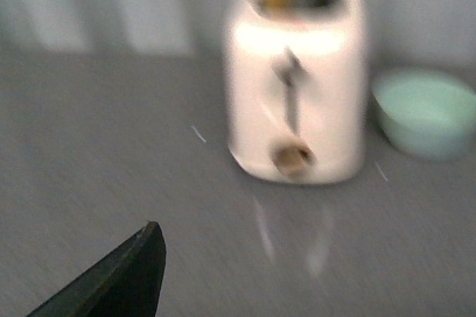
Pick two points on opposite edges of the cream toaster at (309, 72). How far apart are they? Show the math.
Physical size ≈ 13.0 cm
Endpoints: (225, 72), (366, 72)
Size in pixels = 366 - 225 = 141 px
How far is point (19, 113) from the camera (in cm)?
57.6
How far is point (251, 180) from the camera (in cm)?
47.4
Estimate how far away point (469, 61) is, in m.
0.723
